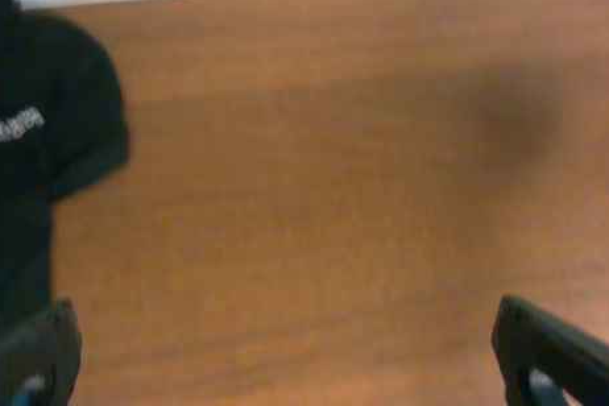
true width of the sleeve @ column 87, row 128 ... 0.067 m
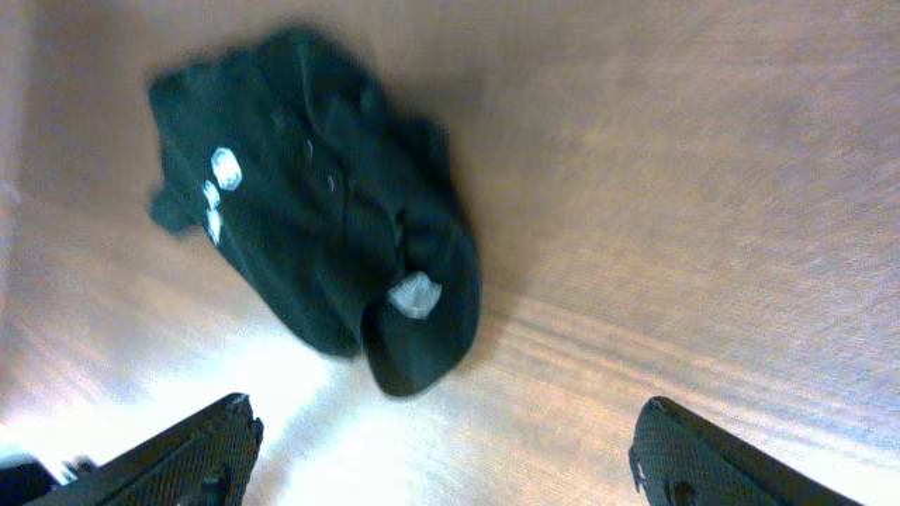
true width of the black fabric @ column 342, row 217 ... 0.174 m
